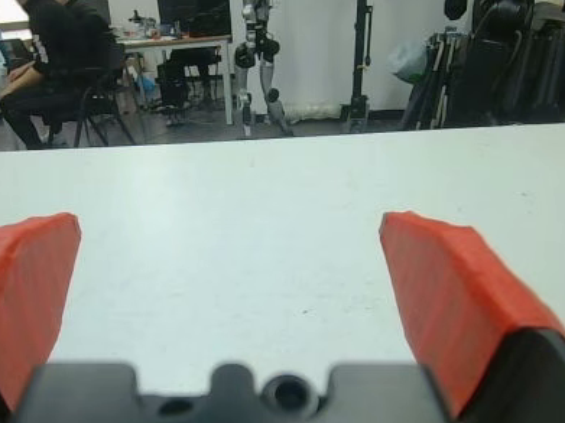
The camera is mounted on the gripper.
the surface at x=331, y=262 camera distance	12.7 in.
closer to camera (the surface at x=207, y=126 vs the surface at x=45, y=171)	The surface at x=45, y=171.
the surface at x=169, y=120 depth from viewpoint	139.3 in.
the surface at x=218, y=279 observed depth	11.9 in.
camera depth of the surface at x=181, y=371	8.5 in.
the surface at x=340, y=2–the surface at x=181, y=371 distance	120.4 in.
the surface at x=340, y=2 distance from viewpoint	115.0 in.
